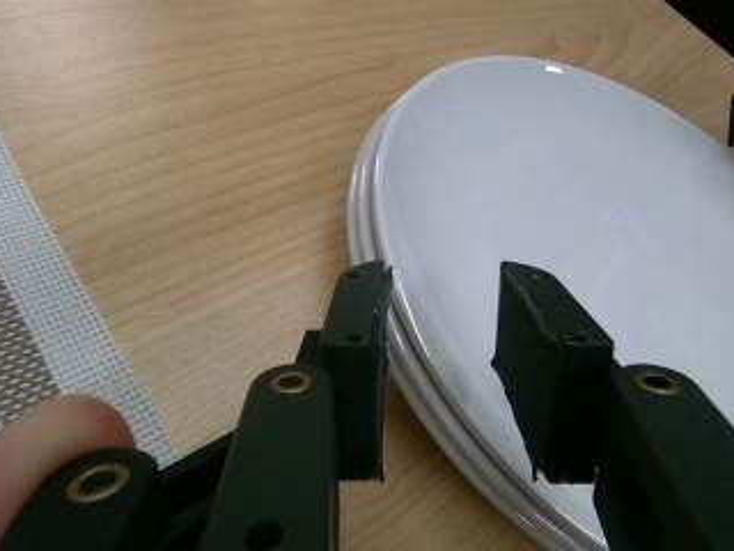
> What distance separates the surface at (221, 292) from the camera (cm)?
14.0
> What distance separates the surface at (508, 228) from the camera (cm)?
18.0
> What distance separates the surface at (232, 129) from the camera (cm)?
17.5
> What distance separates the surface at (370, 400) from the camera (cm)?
7.6
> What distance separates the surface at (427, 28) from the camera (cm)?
25.6
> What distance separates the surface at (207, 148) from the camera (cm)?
16.7
